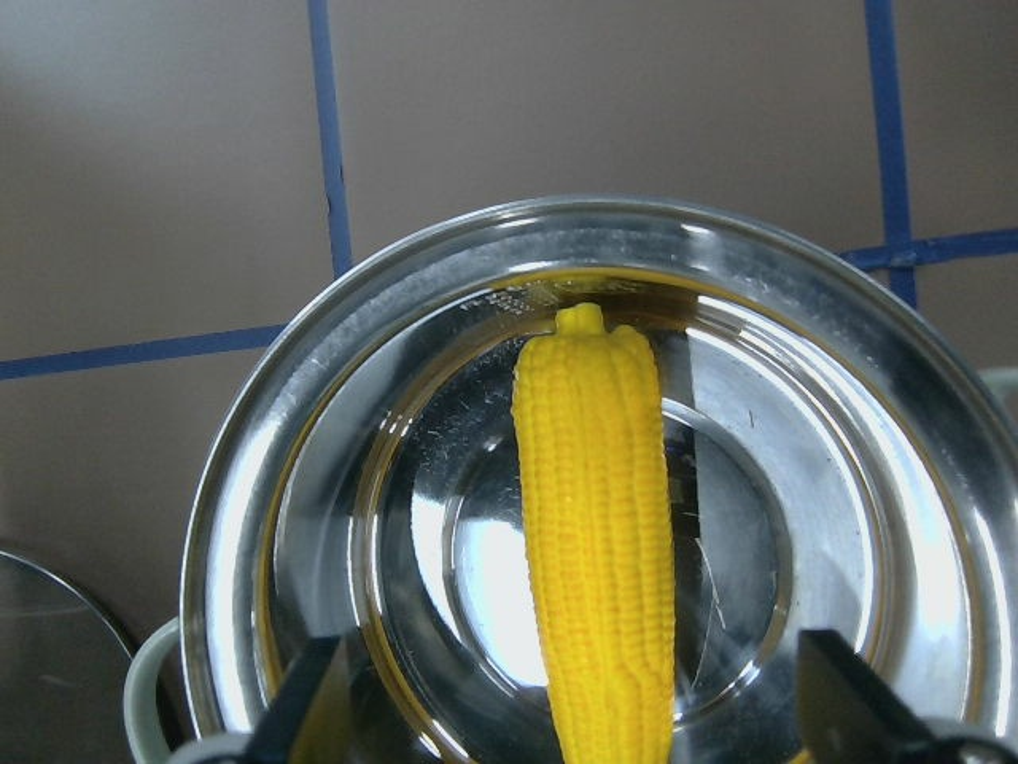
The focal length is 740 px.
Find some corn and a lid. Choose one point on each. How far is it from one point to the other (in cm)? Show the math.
Corn: at (589, 393), depth ≈ 22.7 cm
Lid: at (843, 470), depth ≈ 23.1 cm
Difference across the image ≈ 8.4 cm
Depth difference = 23.1 − 22.7 = 0.4 cm
Straight-line distance = √(difference across the image² + depth difference²) = √(8.4² + 0.4²) = 8.4 cm
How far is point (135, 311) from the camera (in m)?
0.37
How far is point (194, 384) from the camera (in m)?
0.37
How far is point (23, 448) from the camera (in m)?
0.39
